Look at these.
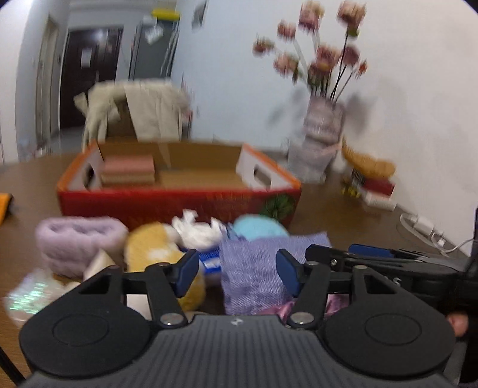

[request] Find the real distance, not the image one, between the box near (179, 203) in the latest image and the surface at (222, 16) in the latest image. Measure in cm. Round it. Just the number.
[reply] 181
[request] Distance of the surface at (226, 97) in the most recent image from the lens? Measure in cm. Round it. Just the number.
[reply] 140
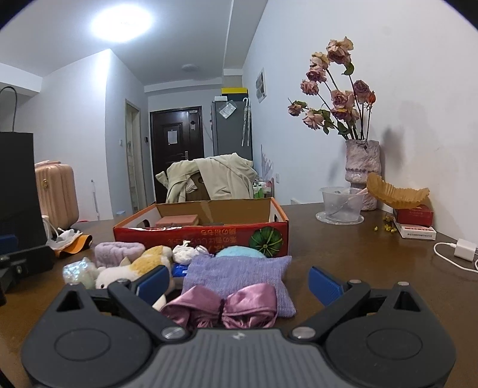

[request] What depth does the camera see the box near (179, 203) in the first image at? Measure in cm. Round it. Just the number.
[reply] 25
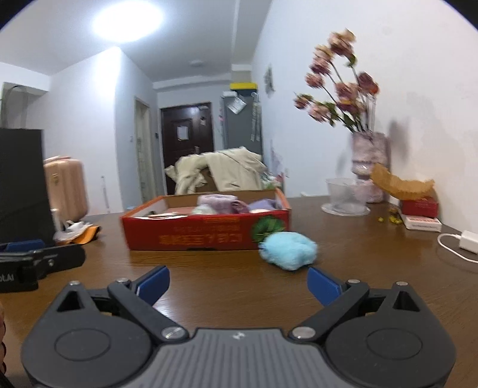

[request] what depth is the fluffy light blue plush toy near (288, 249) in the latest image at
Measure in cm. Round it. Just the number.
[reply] 31
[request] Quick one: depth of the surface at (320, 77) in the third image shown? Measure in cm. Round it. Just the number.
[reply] 67
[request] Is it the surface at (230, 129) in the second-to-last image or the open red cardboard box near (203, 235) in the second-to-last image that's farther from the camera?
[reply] surface at (230, 129) in the second-to-last image
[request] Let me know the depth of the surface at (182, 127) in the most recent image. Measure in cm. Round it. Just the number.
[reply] 449
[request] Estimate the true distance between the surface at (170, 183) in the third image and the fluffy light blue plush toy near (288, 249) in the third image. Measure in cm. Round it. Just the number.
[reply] 481
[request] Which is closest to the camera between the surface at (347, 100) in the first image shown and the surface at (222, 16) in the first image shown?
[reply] surface at (347, 100) in the first image shown
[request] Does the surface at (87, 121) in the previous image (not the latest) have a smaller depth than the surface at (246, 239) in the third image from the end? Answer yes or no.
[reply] No
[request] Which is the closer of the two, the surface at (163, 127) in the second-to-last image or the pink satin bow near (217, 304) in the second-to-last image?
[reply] pink satin bow near (217, 304) in the second-to-last image
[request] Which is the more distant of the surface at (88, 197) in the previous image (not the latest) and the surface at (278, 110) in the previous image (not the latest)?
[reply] surface at (88, 197) in the previous image (not the latest)
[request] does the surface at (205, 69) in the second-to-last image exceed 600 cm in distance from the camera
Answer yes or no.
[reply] No
